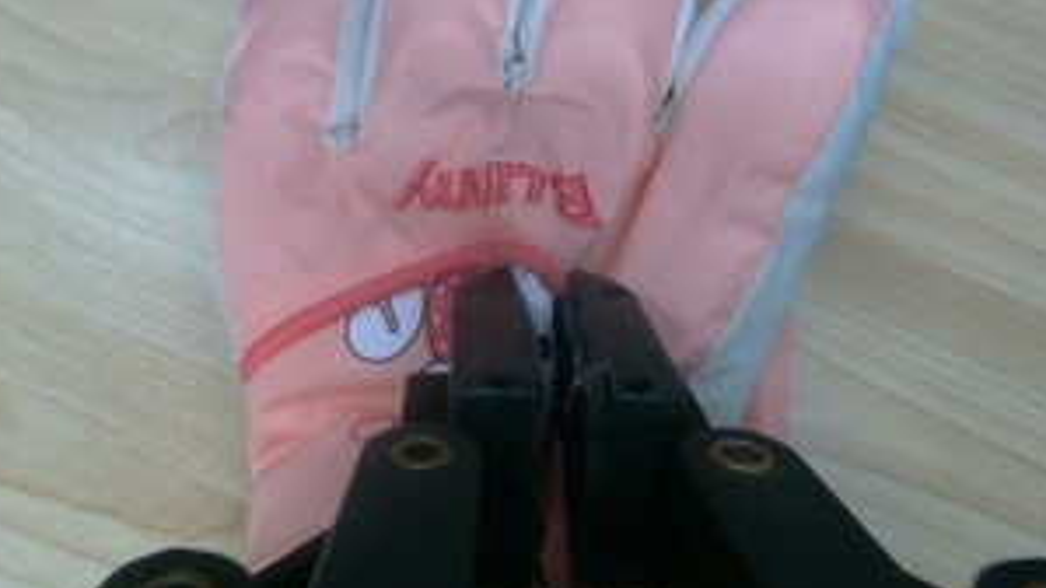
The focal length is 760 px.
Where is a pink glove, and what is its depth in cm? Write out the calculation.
Location: (460, 138)
Edge pixels: (218, 224), (820, 224)
Span in pixels = 820 − 218 = 602 px
Physical span ≈ 9.5 cm
Depth = focal length × physical span / span in pixels = 760 × 9.5 / 602 = 12.0 cm
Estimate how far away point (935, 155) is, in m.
0.168
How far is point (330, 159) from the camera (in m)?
0.118
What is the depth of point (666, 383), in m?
0.080
